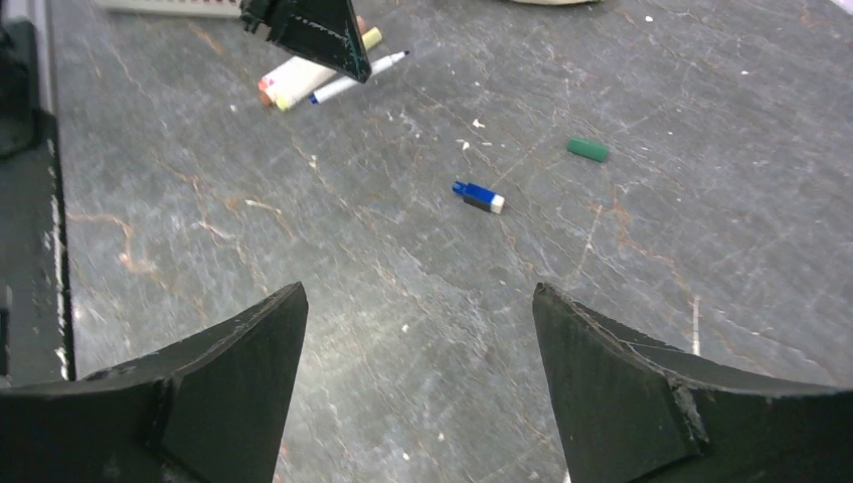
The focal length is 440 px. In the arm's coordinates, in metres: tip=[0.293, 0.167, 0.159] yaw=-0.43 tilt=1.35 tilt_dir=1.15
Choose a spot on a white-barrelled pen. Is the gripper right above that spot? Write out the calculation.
White-barrelled pen: pixel (398, 55)
Where the gripper would land: (433, 371)
Offset right in the image ~ -0.030 m
Offset up in the image ~ 0.291 m
Image right, in the arm's axes = (cos(yaw), sin(yaw)) = (cos(-0.43), sin(-0.43)) = (0.909, -0.417)
Image up, in the arm's axes = (-sin(yaw), cos(yaw)) = (0.417, 0.909)
Move = offset right * image right + offset up * image up = -0.030 * (0.909, -0.417) + 0.291 * (0.417, 0.909) = (0.094, 0.277) m
Target = tip + move = (0.293, 0.167) + (0.094, 0.277) = (0.387, 0.444) m
Distance to move = sqrt(0.094**2 + 0.277**2) = 0.293 m
Lined up (within 0.02 m)? 0.293 >= 0.02, so no
